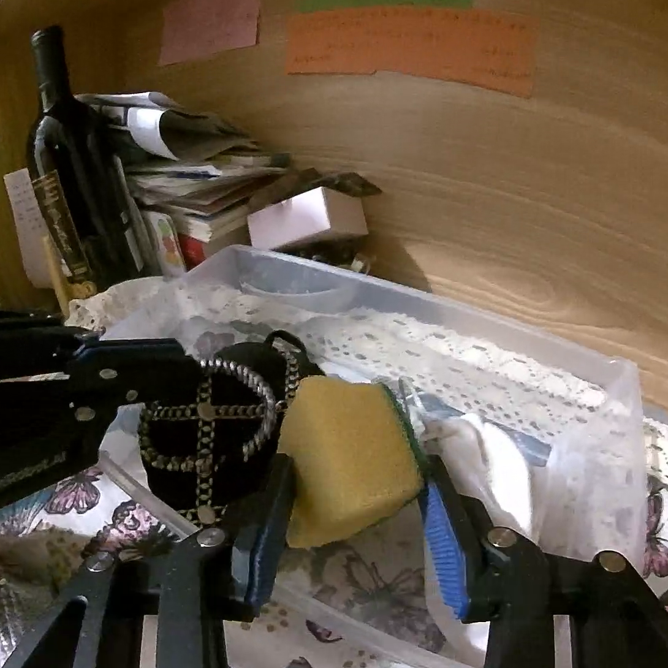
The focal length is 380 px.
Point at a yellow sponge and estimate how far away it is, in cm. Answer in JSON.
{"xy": [352, 464], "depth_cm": 10.0}
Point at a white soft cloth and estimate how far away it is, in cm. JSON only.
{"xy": [493, 464], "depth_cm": 12.6}
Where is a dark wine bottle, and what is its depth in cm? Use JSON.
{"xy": [62, 171], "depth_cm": 18.7}
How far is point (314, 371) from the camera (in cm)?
22.2
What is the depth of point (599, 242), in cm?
22.8
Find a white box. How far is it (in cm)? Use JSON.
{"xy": [309, 216], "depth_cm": 25.4}
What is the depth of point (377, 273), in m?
0.340
